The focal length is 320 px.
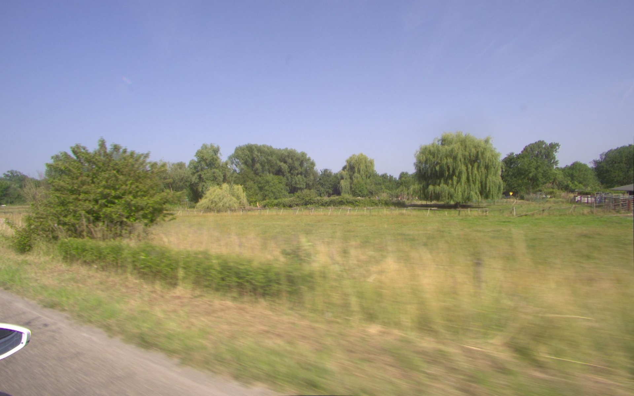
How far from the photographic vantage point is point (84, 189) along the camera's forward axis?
10198mm

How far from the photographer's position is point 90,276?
7.44 meters

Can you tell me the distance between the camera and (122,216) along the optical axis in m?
10.1

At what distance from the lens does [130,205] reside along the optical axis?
1003 centimetres

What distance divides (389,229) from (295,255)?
929 inches

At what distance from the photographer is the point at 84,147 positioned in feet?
36.1

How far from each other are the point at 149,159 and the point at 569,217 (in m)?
43.6

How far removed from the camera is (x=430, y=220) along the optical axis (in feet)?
122

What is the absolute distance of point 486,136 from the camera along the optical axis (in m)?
57.1

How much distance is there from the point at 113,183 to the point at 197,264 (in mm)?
6383

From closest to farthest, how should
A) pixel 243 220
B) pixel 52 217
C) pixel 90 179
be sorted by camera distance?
pixel 52 217 → pixel 90 179 → pixel 243 220

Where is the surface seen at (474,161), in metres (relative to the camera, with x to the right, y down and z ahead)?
(26.47, -6.88, 54.60)

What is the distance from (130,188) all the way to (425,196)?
55527mm

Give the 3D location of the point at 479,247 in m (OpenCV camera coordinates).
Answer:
(8.87, 2.27, 17.68)

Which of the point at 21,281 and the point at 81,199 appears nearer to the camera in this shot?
the point at 21,281

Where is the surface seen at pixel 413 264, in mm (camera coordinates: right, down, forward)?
(3939, 2376, 13303)

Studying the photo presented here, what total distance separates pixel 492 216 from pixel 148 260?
45399 millimetres

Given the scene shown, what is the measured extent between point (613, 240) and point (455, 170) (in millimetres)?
36946

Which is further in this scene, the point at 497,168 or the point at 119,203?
the point at 497,168

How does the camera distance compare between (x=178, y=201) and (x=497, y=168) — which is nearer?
(x=178, y=201)

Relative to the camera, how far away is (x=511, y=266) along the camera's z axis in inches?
506

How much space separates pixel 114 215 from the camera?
404 inches

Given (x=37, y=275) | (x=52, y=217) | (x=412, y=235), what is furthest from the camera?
(x=412, y=235)
